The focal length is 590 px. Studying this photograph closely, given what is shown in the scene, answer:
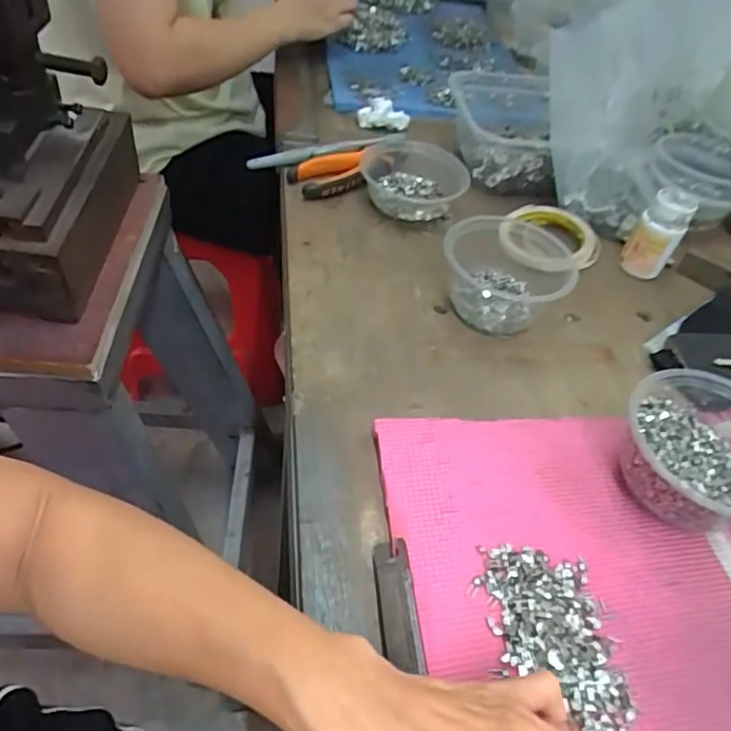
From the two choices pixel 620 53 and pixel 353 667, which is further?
pixel 620 53

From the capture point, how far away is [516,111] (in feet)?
2.679

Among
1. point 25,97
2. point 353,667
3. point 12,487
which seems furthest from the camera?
point 25,97

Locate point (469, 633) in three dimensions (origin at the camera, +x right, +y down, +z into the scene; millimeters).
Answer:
(60, 155, 342)

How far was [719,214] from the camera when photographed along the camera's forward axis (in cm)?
64.3

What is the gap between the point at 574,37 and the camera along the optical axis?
1.809 ft

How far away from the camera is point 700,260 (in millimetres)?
606

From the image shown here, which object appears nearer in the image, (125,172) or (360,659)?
(360,659)

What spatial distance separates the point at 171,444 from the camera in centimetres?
122.3

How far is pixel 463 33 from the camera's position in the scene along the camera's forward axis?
3.281 feet

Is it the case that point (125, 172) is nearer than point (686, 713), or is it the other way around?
point (686, 713)

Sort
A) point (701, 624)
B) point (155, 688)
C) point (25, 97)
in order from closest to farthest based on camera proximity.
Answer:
point (701, 624) → point (25, 97) → point (155, 688)

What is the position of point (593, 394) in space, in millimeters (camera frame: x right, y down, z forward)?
(190, 24, 492)

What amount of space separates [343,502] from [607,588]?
0.176 m

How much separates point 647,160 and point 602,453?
0.392 meters

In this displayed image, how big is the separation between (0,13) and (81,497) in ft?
1.141

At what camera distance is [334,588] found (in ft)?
1.186

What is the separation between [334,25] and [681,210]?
55.6cm

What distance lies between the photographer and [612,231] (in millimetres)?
645

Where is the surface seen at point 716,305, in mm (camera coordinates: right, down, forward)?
(340, -58, 571)

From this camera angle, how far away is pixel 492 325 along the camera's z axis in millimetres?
522

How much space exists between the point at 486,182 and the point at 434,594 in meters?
0.478

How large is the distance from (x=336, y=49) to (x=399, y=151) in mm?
309
